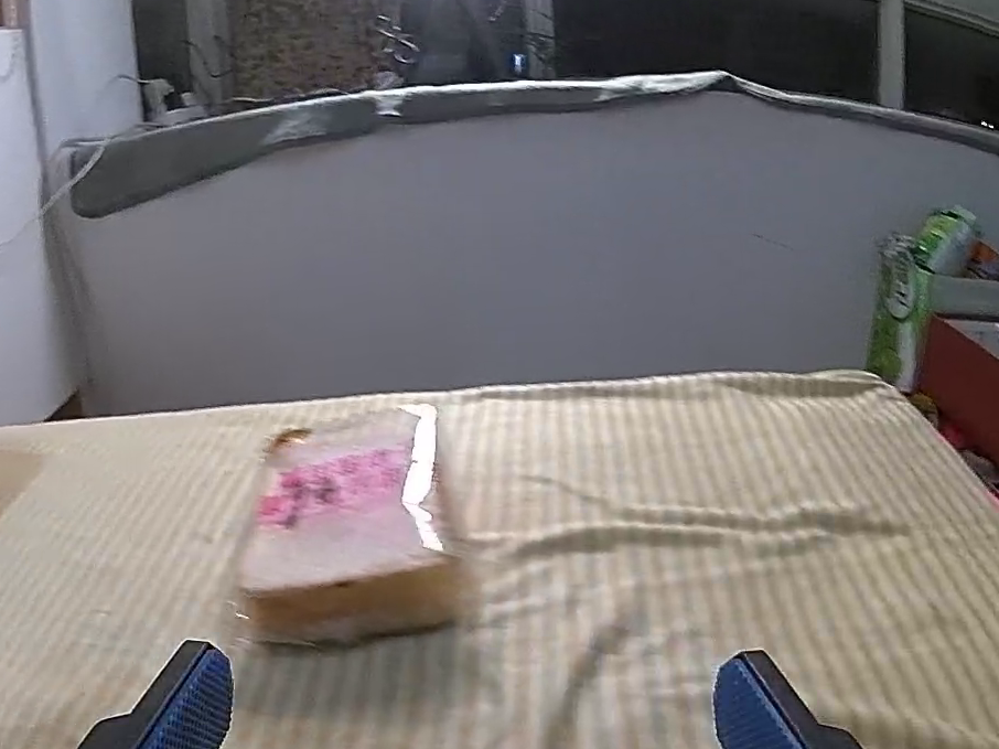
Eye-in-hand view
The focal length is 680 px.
> How far are the striped cover at (685, 654) and the wrapped snack pack at (348, 538) from each other in cm?
12 cm
> Where along the depth axis is the striped cream bedspread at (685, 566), counting from the camera in cm?
26 cm
> How wide should I open the fingers to get around the wrapped snack pack in cm?
8 cm
